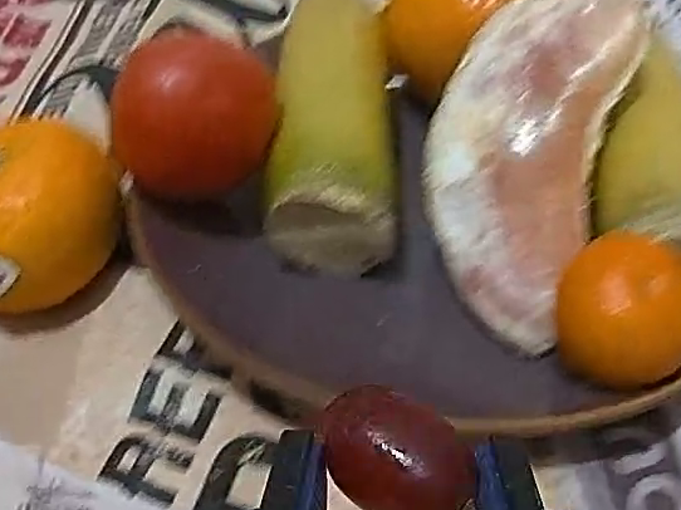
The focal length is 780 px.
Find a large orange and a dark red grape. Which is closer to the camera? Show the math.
Large orange: at (27, 215), depth ≈ 20.1 cm
Dark red grape: at (397, 460), depth ≈ 11.7 cm
Depths: 11.7 < 20.1
Answer: dark red grape
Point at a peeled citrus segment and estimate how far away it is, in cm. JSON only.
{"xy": [529, 168], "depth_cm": 19.9}
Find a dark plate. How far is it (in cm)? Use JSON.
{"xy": [315, 319], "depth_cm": 19.8}
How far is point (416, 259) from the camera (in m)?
0.220
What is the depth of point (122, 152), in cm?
20.5
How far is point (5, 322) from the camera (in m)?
0.225
